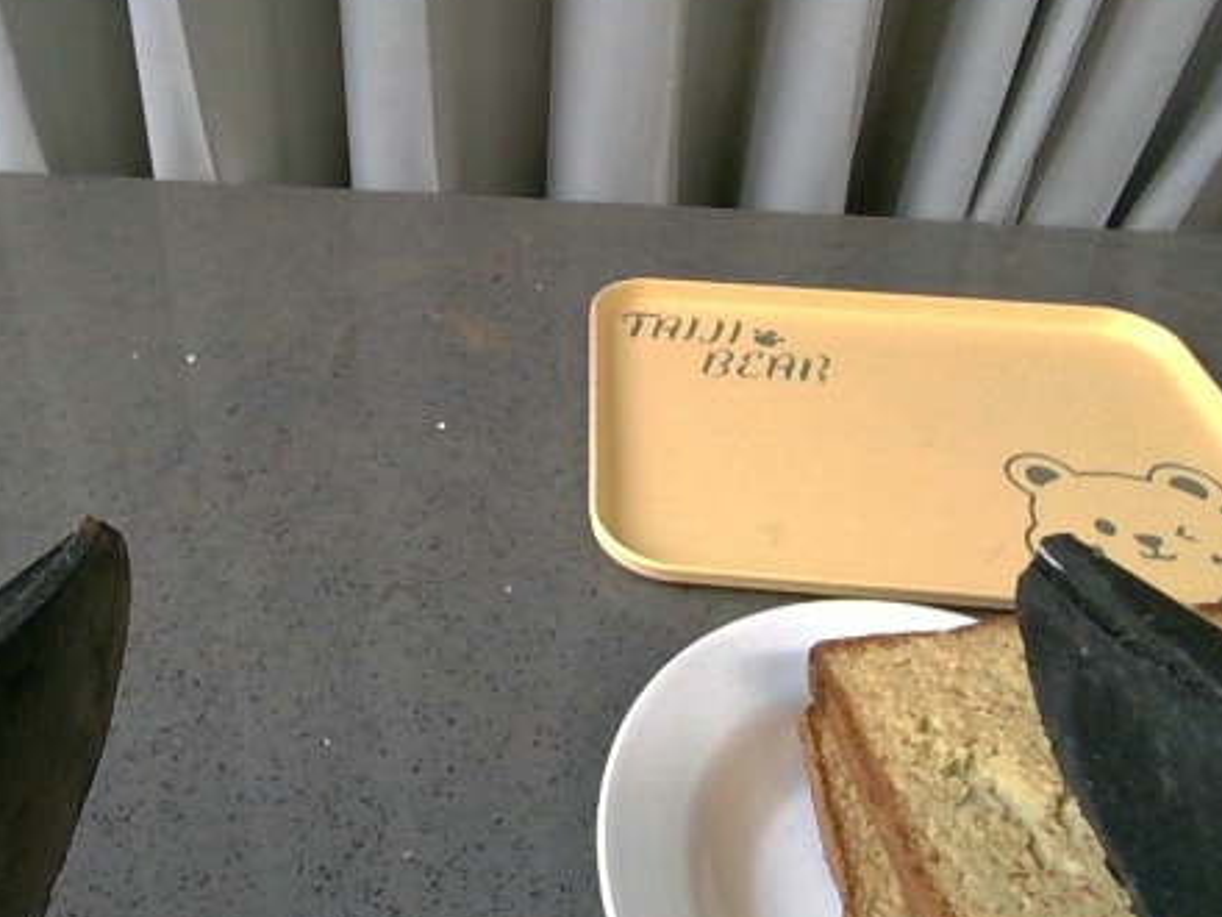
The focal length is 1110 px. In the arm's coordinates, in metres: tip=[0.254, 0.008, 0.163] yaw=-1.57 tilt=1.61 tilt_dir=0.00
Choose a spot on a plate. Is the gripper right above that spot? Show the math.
Plate: pixel (690, 846)
Where the gripper would land: below the image
Offset right in the image ≈ 0.067 m
Offset up in the image ≈ 0.140 m
Image right, in the arm's axes = (cos(yaw), sin(yaw)) = (cos(-1.57), sin(-1.57)) = (0.001, -1.000)
Image up, in the arm's axes = (-sin(yaw), cos(yaw)) = (1.000, 0.001)
Move = offset right × image right + offset up × image up = 0.067 × (0.001, -1.000) + 0.140 × (1.000, 0.001) = (0.140, -0.067) m
Target = tip + move = (0.254, 0.008) + (0.140, -0.067) = (0.394, -0.059) m
Length of the move = √(0.140² + (-0.067)²) = 0.155 m
Lined up (within 0.02 m)? 0.155 ≥ 0.02, so no
